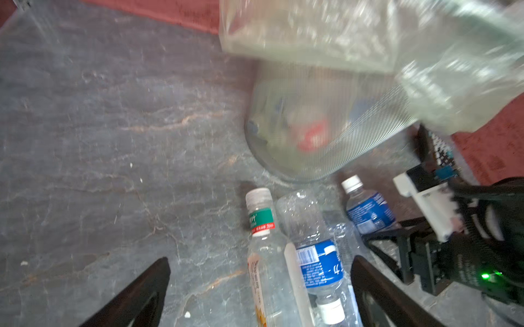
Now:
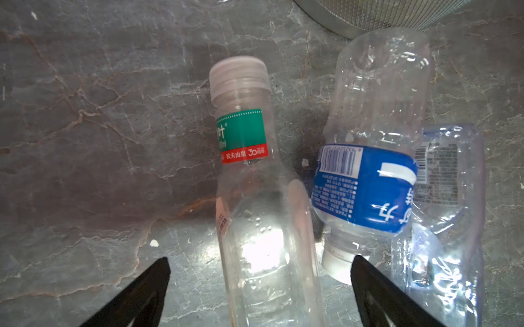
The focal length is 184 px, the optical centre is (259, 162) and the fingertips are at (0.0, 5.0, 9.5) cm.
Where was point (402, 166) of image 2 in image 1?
[331, 245]
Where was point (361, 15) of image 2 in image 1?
[295, 175]
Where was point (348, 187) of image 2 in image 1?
[318, 267]
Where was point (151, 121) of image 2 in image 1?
[193, 230]
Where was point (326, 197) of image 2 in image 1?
[310, 278]
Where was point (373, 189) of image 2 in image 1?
[326, 262]
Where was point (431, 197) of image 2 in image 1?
[344, 262]
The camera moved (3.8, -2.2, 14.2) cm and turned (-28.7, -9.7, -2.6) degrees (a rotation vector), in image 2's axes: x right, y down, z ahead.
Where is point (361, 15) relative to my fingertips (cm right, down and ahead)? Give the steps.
In image 1: (295, 175)
Lens distortion: small, but non-square pixels can throw off triangulation
Estimated depth ≈ 14.5 cm
Right of the camera ≈ 8.0 cm
Down from the camera ≈ -10.9 cm
Offset = (right, down, depth) - fingertips = (8.0, -10.9, 14.5) - (0.0, 5.0, 9.5) = (8.0, -15.9, 5.0) cm
Is that point where the fingertips would close? no
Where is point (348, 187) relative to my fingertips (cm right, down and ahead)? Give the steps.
In image 1: (318, 267)
Lens distortion: small, but non-square pixels can throw off triangulation
Estimated depth ≈ 11.8 cm
Right of the camera = (x - centre x) × depth / focal length = (348 - 259) × 11.8 / 184 = 5.7 cm
Down from the camera = (y - centre y) × depth / focal length = (187 - 162) × 11.8 / 184 = 1.6 cm
Offset = (right, down, depth) - fingertips = (5.7, 1.6, 11.8) - (0.0, 5.0, 9.5) = (5.7, -3.4, 2.3) cm
Is that point where the fingertips would close? no
